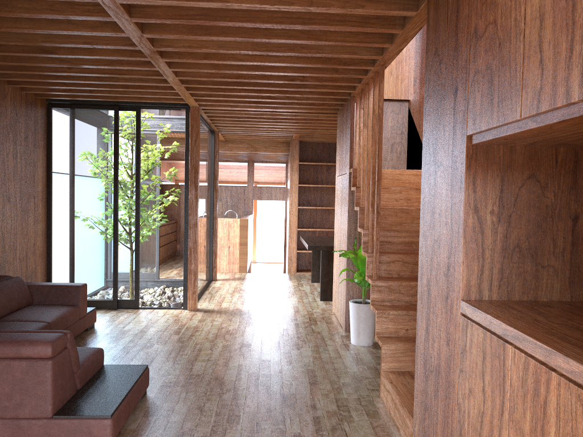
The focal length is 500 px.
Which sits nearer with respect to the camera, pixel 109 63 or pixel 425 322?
pixel 425 322

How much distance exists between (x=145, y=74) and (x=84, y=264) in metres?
2.49

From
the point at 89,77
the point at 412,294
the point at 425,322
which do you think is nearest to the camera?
the point at 425,322

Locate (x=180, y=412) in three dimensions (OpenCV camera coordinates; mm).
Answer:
(-714, 1146, 3029)

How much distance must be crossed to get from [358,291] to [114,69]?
298cm

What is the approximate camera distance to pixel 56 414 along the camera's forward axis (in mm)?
2536

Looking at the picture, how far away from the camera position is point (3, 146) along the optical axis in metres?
4.66

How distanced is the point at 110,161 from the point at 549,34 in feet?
16.7

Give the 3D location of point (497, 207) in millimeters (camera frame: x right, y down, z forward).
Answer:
(775, -53, 1976)

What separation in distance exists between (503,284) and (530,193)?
1.22ft

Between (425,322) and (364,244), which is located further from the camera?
(364,244)

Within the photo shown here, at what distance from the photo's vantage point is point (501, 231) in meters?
1.98

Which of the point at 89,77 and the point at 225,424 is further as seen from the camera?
the point at 89,77

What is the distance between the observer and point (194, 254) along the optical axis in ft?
18.6

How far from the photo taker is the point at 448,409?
2.09 meters

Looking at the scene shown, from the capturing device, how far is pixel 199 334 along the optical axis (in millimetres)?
4753

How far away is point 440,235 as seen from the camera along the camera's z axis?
2223 mm

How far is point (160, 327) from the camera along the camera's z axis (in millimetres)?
4965

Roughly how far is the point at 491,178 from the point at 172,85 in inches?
133

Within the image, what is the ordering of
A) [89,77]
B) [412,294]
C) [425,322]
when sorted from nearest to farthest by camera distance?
[425,322] < [412,294] < [89,77]

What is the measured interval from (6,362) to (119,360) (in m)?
1.52

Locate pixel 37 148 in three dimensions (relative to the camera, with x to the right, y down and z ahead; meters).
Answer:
(-2.77, -0.77, 5.33)

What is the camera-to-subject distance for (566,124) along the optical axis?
1.41 metres
